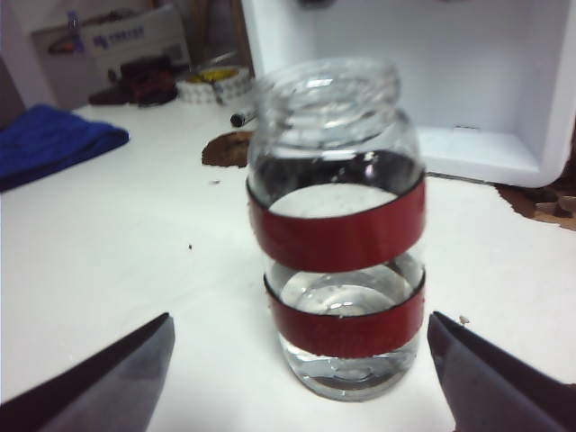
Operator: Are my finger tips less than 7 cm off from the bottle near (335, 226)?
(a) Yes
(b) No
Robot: a
